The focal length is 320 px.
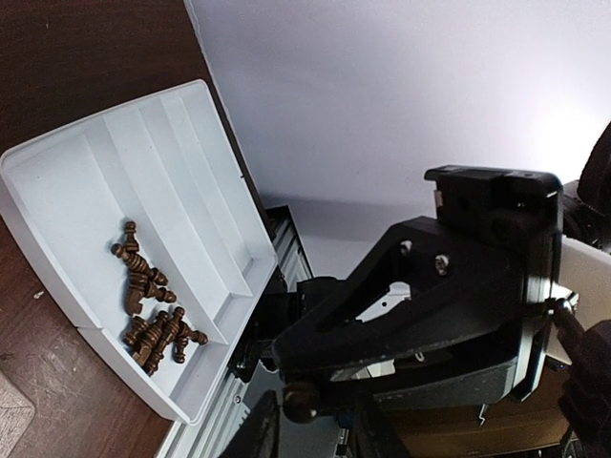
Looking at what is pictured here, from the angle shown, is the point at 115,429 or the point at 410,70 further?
the point at 410,70

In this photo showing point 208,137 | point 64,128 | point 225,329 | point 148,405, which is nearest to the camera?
point 64,128

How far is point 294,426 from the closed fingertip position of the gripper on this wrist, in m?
0.485

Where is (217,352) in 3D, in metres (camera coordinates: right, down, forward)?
(-0.105, 0.124, 0.324)

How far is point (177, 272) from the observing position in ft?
0.937

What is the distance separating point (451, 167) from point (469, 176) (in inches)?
0.97

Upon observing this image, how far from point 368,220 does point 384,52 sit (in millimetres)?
294

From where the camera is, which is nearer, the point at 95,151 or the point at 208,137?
the point at 95,151

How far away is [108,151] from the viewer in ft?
0.744

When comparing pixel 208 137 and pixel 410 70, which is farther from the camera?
pixel 410 70

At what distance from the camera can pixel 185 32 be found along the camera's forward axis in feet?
1.201

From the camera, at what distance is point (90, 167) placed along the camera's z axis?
0.748 ft

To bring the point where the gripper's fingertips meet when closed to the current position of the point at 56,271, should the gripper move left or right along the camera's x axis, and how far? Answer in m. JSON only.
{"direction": "left", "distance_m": 0.167}

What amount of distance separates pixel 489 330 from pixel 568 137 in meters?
0.525

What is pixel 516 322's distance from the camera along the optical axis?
0.093m

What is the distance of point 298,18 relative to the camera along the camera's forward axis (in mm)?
406

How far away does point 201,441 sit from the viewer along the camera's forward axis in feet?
0.972

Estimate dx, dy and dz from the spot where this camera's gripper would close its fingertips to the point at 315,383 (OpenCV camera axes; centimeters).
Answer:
(-0.1, -0.7, 0.2)

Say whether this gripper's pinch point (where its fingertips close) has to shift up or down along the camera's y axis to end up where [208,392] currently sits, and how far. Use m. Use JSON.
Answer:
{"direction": "down", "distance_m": 0.098}

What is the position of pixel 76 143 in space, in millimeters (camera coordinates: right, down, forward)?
(-202, -80, 214)

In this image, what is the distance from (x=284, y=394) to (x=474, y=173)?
10.4 centimetres

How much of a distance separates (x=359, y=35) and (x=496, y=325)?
45.5cm

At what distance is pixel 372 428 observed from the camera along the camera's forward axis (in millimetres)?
69

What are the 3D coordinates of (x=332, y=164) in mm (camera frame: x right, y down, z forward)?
(31, -124, 533)

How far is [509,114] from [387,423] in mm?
512

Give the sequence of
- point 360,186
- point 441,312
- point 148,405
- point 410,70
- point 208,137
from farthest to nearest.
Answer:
point 360,186 > point 410,70 > point 208,137 > point 148,405 > point 441,312

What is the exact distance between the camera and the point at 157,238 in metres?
0.267
